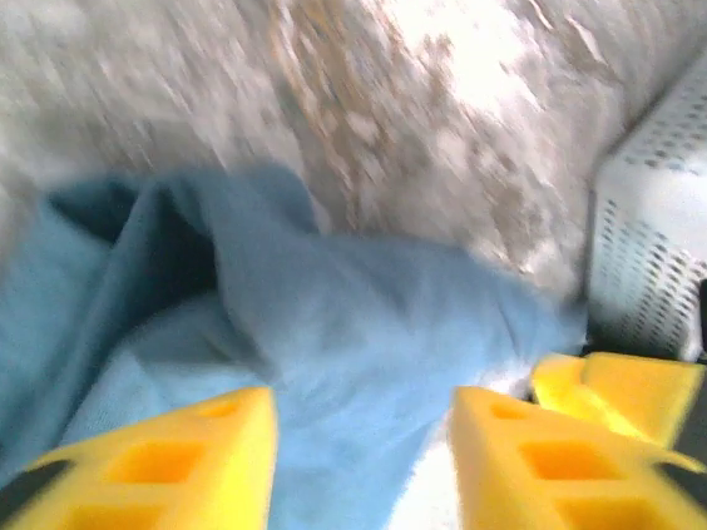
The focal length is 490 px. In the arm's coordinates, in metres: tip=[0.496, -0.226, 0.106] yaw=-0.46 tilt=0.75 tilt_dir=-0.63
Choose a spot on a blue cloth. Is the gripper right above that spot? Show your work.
Blue cloth: pixel (157, 295)
Going straight down, the gripper lands at: (185, 254)
Gap right in the image ≈ -0.010 m
Gap up in the image ≈ -0.009 m
Image right, in the arm's axes = (cos(yaw), sin(yaw)) = (cos(-0.46), sin(-0.46)) = (0.896, -0.444)
Image up, in the arm's axes = (-sin(yaw), cos(yaw)) = (0.444, 0.896)
Move = gap right × image right + gap up × image up = -0.010 × (0.896, -0.444) + (-0.009) × (0.444, 0.896) = (-0.013, -0.004) m
Goal = tip + move = (0.496, -0.226) + (-0.013, -0.004) = (0.483, -0.230) m
Length of the move = √((-0.013)² + (-0.004)²) = 0.014 m
Lined up (within 0.02 m)? 0.014 < 0.02, so yes
